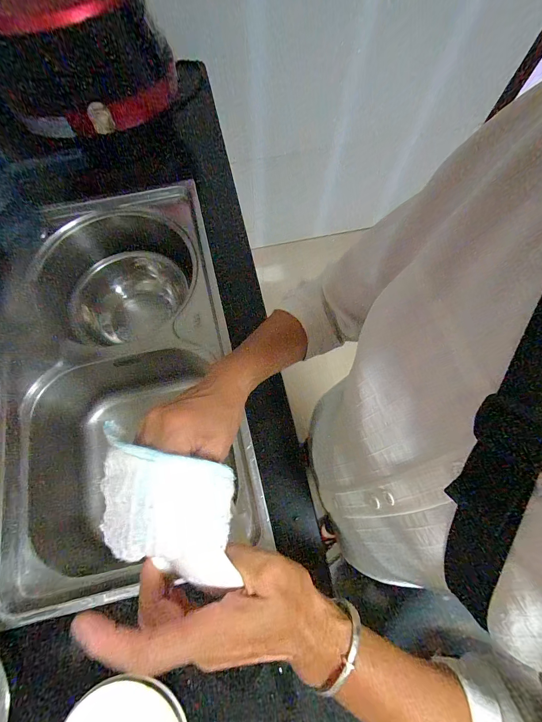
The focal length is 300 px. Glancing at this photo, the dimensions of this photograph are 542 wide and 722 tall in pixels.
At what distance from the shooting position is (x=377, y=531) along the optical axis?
26.9cm

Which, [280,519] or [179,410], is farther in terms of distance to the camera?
[280,519]

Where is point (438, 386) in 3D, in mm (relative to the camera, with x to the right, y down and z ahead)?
(113, 18, 209)

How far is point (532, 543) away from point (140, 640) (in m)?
0.210

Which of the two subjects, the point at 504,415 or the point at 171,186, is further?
the point at 171,186

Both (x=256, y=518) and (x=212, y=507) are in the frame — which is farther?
(x=256, y=518)

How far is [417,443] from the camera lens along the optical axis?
221 millimetres

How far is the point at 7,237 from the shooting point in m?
0.608

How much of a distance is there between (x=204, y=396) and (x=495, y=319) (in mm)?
193

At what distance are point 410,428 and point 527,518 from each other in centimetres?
7.9

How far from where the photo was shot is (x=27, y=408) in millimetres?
510

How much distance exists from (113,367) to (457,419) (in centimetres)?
55.2

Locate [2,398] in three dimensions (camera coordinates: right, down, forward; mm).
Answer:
(-454, 65, 491)

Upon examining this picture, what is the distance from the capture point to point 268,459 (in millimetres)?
467

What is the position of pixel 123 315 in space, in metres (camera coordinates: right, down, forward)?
(-0.375, -0.111, 0.758)

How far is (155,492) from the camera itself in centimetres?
17.8

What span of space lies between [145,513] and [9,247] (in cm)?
72.7

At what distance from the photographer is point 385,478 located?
245 mm

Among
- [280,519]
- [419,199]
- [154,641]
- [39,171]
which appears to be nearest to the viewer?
[154,641]

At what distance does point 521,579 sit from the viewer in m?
0.166

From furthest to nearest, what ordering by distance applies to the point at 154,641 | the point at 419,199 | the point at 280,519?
the point at 280,519 → the point at 419,199 → the point at 154,641

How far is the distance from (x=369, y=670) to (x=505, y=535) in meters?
0.119

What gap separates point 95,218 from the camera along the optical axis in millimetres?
633
